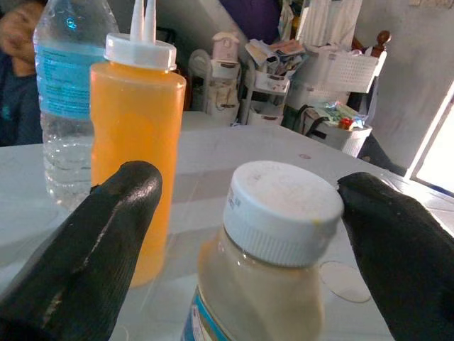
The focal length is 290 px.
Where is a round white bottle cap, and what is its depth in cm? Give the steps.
Pixel: (282, 212)
Endpoints: (228, 196), (334, 232)
Apparent size = √((334 − 228)² + (232 − 196)²) = 112 px
Physical size ≈ 3.4 cm
Distance from the camera = focal length × physical size ÷ apparent size = 290 × 3.4 ÷ 112 = 8.8 cm
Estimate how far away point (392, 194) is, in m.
0.08
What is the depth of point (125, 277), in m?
0.07
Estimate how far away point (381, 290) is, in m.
0.08
